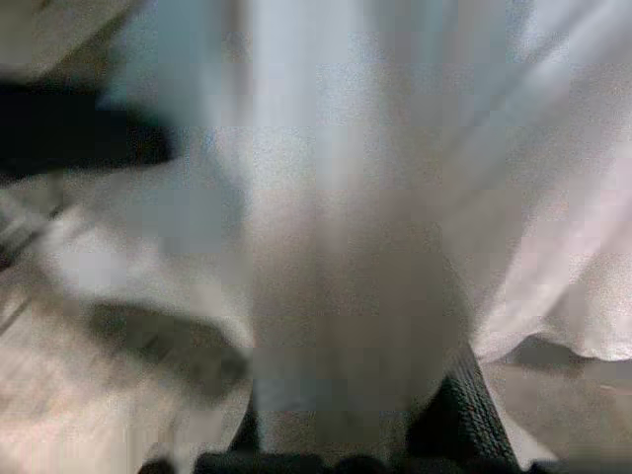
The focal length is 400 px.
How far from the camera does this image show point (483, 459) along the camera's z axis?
0.072 metres

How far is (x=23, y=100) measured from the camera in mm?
114

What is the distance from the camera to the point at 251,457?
0.210 ft

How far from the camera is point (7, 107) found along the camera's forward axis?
11.1 centimetres

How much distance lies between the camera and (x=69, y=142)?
0.123m

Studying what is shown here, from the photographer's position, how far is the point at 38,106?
0.381ft
